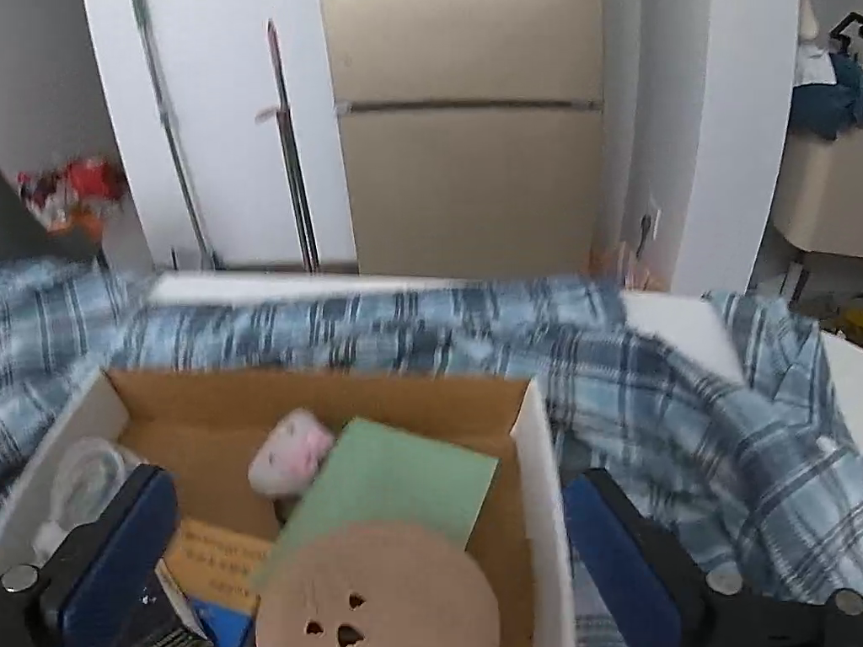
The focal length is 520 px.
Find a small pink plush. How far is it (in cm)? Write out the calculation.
Location: (286, 462)
Edge pixels: (267, 495), (315, 417)
Apparent span = √((315 - 267)² + (495 - 417)²) = 92 px
True span ≈ 4.4 cm
Distance = focal length × true span / apparent span = 520 × 4.4 / 92 = 24.9 cm
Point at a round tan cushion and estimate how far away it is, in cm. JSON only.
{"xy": [380, 622], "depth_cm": 15.0}
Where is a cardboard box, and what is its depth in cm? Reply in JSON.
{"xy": [198, 425], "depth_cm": 28.3}
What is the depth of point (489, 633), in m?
0.145
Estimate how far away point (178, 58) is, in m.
1.384
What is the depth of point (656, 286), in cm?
122.8
